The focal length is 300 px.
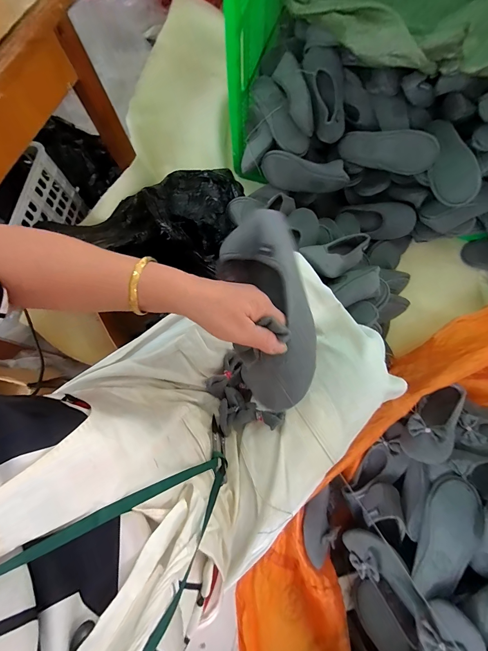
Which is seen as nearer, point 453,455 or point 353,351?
point 353,351

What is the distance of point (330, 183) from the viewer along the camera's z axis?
0.814 metres

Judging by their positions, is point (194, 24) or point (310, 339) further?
point (194, 24)

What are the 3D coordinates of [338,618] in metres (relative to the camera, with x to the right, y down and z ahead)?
(0.195, 0.607, 0.619)

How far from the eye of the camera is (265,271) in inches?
14.90

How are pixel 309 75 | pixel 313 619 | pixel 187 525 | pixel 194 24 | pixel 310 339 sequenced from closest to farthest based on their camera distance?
pixel 187 525 → pixel 310 339 → pixel 313 619 → pixel 309 75 → pixel 194 24

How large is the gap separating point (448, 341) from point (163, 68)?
1282 millimetres

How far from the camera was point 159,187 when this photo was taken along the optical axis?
2.569 ft

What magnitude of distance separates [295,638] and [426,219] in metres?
1.073

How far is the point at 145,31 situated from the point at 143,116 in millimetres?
434

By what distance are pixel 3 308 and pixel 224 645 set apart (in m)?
0.938

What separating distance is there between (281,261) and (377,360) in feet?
0.793

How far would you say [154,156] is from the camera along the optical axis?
1029mm

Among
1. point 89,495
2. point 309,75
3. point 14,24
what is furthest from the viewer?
point 309,75

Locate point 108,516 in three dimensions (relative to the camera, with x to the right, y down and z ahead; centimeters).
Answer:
(-9.5, 13.5, 21.1)

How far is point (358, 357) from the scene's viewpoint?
1.496 feet

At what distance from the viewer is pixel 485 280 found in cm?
95.7

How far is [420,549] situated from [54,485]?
75.7cm

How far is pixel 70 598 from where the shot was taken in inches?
6.55

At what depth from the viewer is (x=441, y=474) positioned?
26.01 inches

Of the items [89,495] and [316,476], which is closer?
[89,495]

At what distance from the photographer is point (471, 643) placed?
0.514 metres

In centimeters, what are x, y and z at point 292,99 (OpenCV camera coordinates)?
(11.9, -56.1, 74.2)
